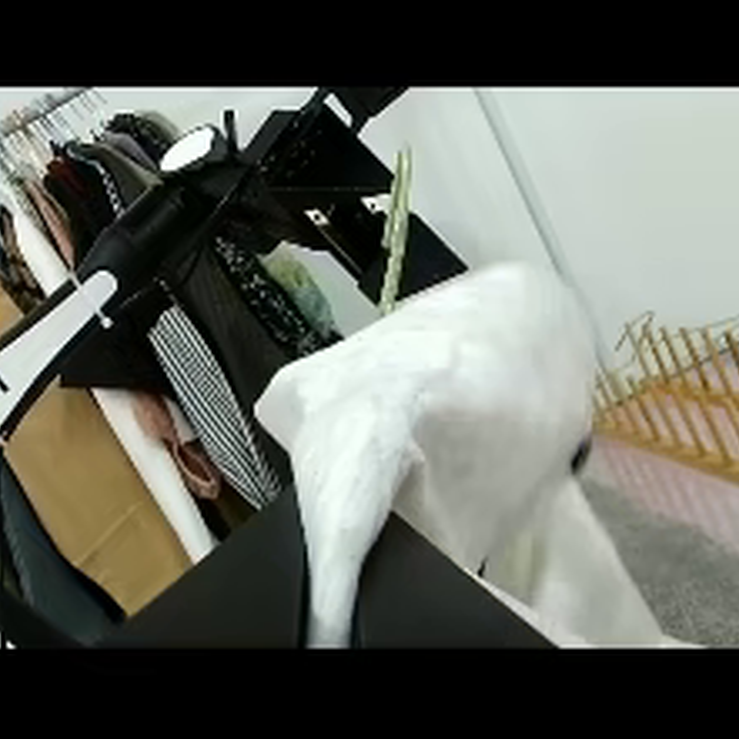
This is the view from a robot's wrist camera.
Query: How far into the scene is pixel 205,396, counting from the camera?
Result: 1044 millimeters
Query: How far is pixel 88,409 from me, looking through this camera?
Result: 1045 millimeters
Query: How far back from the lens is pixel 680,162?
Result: 1325 millimeters
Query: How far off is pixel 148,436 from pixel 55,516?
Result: 164 millimeters
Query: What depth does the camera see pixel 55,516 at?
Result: 1004 millimeters
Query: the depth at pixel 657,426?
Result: 1066 millimeters
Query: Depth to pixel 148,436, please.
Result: 1031 millimeters
